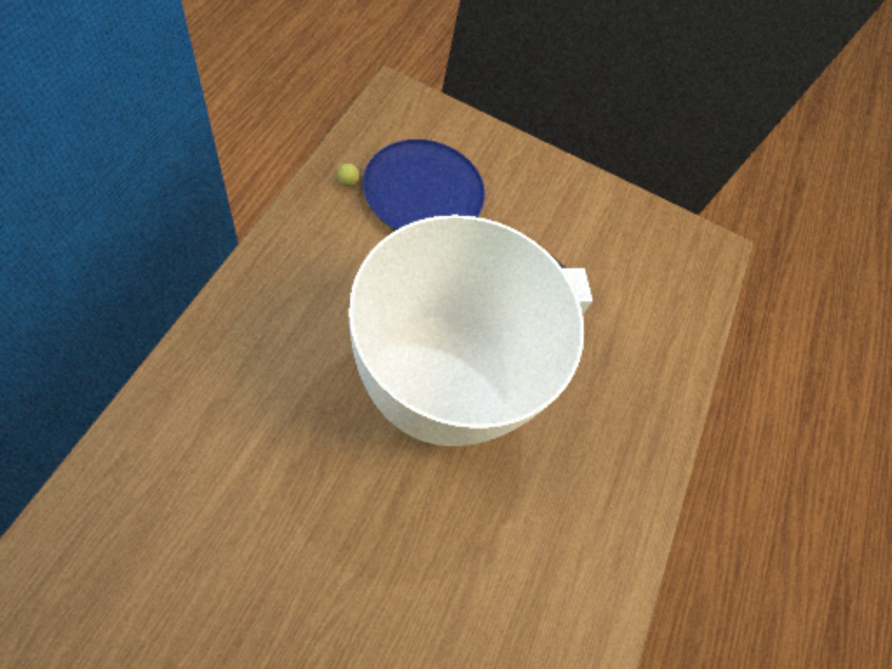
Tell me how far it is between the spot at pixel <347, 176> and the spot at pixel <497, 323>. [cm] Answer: 26
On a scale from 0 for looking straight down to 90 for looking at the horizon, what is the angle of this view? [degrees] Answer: 28
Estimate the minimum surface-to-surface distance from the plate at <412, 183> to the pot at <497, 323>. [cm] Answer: 9
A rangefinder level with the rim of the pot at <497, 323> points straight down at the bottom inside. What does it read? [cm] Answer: 15
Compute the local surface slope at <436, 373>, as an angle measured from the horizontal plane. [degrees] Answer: 0
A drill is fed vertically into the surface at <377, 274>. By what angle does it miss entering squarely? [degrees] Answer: 84
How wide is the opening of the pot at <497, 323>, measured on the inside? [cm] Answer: 21
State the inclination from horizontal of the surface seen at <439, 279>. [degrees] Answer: 76
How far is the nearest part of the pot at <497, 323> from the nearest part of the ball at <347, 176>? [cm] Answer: 19
